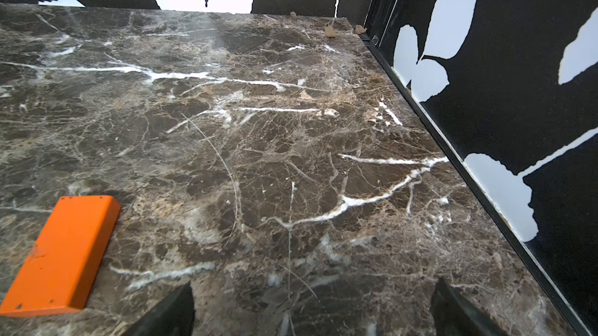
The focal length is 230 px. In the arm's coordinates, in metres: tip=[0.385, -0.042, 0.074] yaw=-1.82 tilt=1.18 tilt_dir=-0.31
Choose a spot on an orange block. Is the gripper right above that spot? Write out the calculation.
Orange block: at (51, 287)
Where the gripper would land: (294, 322)
Error right in the image: about -0.126 m
Error up in the image: about 0.008 m
Image right, in the arm's axes = (cos(yaw), sin(yaw)) = (cos(-1.82), sin(-1.82)) = (-0.247, -0.969)
Image up, in the arm's axes = (-sin(yaw), cos(yaw)) = (0.969, -0.247)
Move = error right * image right + error up * image up = -0.126 * (-0.247, -0.969) + 0.008 * (0.969, -0.247) = (0.039, 0.120) m
New position = tip + move = (0.385, -0.042) + (0.039, 0.120) = (0.424, 0.078) m
Distance to move = sqrt(0.039^2 + 0.120^2) = 0.126 m
Lined up (within 0.02 m)? 0.126 >= 0.02, so no
